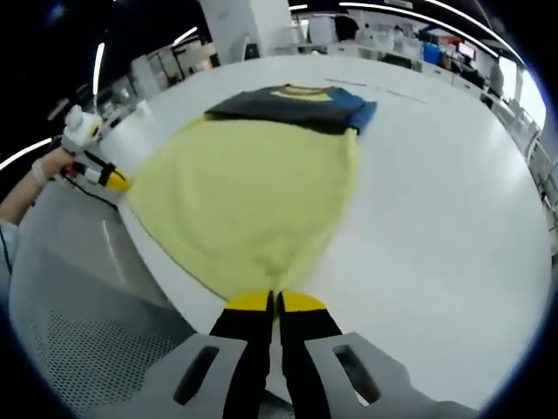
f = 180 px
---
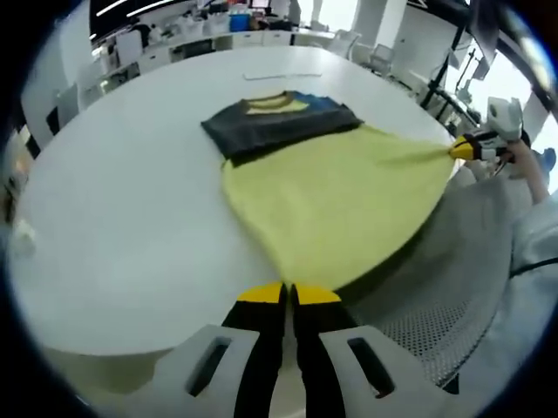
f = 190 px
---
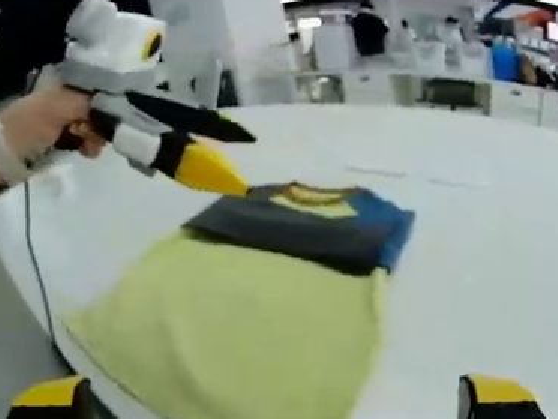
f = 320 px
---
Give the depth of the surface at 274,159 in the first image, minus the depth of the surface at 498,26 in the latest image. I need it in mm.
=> -3633mm
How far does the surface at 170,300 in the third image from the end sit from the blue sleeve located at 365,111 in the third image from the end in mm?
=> 364mm
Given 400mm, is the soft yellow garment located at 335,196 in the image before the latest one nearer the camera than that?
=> yes
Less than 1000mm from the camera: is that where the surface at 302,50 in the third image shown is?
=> no
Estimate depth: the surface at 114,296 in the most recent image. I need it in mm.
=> 390mm
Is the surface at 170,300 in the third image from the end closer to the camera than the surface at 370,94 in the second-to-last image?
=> yes
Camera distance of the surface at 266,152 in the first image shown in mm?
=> 233mm
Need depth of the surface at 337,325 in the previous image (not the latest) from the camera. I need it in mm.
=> 65mm
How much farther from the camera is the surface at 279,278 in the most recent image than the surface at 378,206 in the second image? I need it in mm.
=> 164mm
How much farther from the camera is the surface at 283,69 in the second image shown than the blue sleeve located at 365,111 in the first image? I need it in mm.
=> 323mm
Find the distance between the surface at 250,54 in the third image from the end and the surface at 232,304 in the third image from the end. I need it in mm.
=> 2961mm
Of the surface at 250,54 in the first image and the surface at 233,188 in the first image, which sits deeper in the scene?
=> the surface at 250,54 in the first image
